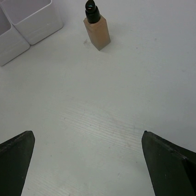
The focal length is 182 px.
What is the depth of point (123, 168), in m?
0.303
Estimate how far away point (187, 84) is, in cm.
31.4
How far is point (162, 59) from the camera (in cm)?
33.8
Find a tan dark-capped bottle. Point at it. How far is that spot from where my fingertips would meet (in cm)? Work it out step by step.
Where the fingertips would meet: at (86, 135), depth ≈ 14.9 cm
Tan dark-capped bottle: at (96, 30), depth ≈ 32.4 cm
Ahead = object depth − fingertip depth = 32.4 − 14.9 = 17.5 cm
Right of the fingertips ≈ 1.7 cm
Down from the fingertips ≈ -16.3 cm
Total distance = √(ahead² + right² + down²) = √(17.5² + 1.7² + (-16.3)²) = 24.0 cm
